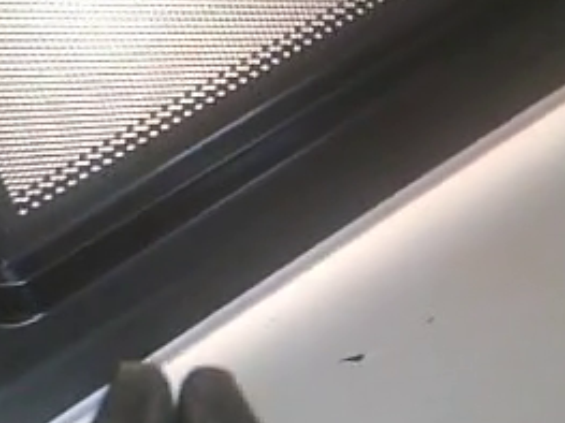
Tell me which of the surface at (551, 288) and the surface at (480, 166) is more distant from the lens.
the surface at (480, 166)
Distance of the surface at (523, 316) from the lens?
34.4cm
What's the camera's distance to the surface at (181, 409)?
10.6cm
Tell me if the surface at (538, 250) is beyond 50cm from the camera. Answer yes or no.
no
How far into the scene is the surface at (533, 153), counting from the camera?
40.4cm
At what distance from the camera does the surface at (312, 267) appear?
38.2cm
